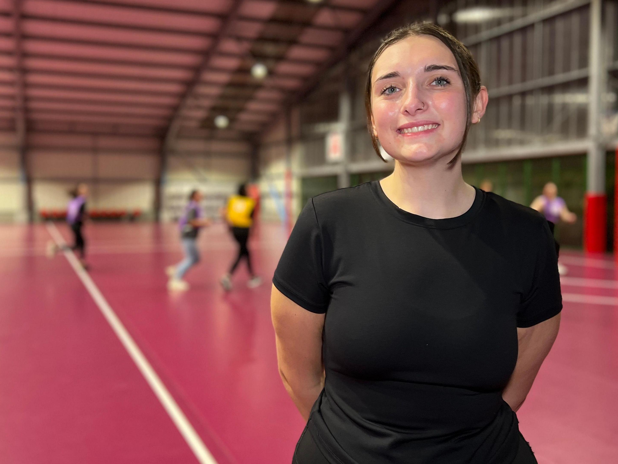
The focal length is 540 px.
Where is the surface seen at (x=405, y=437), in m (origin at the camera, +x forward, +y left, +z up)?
(1.33, -0.23, -0.50)

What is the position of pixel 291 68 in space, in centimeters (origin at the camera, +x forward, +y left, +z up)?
(2799, 95, 850)

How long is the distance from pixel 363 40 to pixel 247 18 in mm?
5617

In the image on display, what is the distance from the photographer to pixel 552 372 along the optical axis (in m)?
4.98

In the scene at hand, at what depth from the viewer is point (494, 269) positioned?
1377 millimetres

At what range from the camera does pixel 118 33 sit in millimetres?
21835

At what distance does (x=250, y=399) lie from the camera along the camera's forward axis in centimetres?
425

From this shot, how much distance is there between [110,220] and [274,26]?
58.0ft

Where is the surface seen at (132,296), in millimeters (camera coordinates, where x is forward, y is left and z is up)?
(8604, 2880, -1044)

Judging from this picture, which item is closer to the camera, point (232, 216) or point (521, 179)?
point (232, 216)

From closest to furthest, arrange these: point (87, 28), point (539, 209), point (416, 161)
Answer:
point (416, 161), point (539, 209), point (87, 28)

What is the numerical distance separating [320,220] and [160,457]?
2511mm

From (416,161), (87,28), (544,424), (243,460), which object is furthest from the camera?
(87,28)

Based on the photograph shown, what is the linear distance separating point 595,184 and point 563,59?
4.01 metres

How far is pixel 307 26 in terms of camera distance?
24229 mm

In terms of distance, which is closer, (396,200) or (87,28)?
(396,200)

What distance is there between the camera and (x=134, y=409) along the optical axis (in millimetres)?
3946

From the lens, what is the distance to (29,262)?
42.6 feet

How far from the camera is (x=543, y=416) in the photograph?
13.2 ft

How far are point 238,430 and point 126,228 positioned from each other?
84.1 feet

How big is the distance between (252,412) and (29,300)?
5739 mm

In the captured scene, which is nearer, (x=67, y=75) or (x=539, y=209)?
(x=539, y=209)

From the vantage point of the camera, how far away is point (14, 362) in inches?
198
